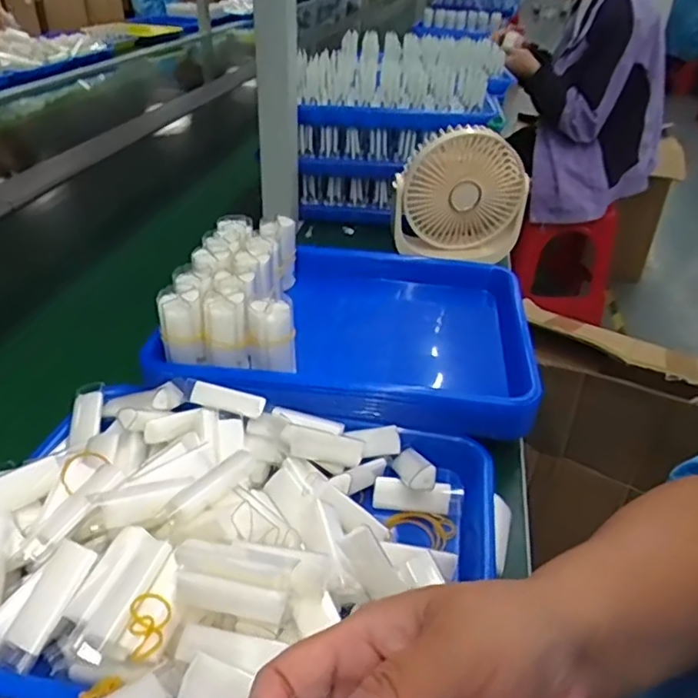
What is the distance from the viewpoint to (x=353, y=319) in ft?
2.182

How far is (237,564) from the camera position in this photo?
30.9cm

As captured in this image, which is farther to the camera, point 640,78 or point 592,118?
point 592,118

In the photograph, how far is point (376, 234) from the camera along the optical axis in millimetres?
831

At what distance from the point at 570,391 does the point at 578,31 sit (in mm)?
974

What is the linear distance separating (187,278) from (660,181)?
209.5 cm

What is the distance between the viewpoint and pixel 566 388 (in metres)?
0.712

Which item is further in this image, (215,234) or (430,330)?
(430,330)

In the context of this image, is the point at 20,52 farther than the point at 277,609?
Yes

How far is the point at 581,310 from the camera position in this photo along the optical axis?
2175mm

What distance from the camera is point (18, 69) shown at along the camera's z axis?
1.518m

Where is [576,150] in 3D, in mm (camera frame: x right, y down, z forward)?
(610, -534, 1589)

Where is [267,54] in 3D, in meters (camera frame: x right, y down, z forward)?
(-0.094, -0.338, 0.678)

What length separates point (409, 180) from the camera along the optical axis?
2.279 feet

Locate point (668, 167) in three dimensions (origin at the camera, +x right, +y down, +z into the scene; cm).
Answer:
(111.6, -63.2, 206.8)

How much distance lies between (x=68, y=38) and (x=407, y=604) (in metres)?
1.959

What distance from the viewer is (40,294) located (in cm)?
228.0

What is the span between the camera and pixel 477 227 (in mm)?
745

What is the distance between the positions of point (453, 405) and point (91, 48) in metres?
1.934

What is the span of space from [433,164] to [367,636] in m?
0.576

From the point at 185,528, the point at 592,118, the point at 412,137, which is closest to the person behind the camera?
the point at 185,528

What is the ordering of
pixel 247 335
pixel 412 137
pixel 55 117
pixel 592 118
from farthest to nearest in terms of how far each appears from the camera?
pixel 55 117
pixel 592 118
pixel 412 137
pixel 247 335

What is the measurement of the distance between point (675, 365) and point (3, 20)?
1.926 m
